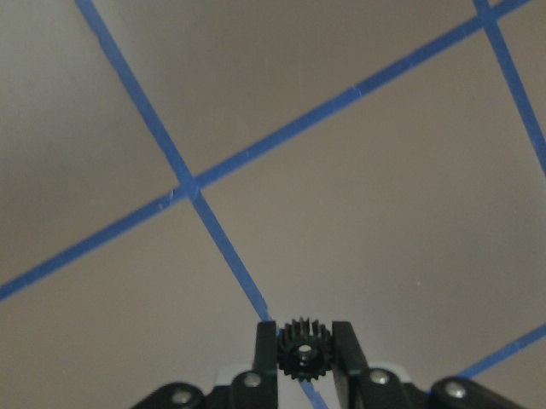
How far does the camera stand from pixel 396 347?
1.026 feet

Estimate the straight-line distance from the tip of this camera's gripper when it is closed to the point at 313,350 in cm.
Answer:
2.3

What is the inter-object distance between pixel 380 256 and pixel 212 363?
153 mm

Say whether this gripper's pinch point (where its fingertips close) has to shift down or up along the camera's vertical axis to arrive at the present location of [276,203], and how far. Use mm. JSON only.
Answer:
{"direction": "up", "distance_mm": 59}

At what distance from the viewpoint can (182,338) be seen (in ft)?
0.999

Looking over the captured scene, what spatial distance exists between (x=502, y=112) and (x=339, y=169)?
0.125m

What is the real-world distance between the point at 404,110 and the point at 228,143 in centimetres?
12.8

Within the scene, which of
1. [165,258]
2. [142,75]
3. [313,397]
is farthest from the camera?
[313,397]

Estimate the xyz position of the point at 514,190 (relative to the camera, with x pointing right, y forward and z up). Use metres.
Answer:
(0.179, 0.296, 0.011)

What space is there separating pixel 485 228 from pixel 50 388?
0.356 metres

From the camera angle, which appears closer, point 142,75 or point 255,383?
point 255,383

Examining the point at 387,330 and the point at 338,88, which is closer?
the point at 338,88

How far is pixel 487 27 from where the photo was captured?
0.908 ft

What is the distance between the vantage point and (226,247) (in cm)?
29.4

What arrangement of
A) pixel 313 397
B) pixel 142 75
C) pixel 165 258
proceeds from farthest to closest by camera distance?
pixel 313 397, pixel 165 258, pixel 142 75

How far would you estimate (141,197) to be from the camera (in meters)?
0.286

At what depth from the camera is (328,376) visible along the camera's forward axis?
122 mm

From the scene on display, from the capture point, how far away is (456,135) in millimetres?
288

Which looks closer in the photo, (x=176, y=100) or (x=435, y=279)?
(x=176, y=100)

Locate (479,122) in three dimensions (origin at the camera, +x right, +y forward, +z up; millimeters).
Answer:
(148, 287, 60)

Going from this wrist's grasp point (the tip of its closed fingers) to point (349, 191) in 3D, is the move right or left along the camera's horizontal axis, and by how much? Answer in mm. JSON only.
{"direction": "right", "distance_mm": 43}

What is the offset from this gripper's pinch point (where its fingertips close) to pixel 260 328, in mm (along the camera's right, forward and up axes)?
(-17, -16, 13)

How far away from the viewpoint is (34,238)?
0.288 meters

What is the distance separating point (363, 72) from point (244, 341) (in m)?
0.218

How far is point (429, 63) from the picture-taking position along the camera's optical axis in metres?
0.279

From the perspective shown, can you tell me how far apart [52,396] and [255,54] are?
30.2 centimetres

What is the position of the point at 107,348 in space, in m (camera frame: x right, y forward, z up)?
(-0.128, 0.303, -0.110)
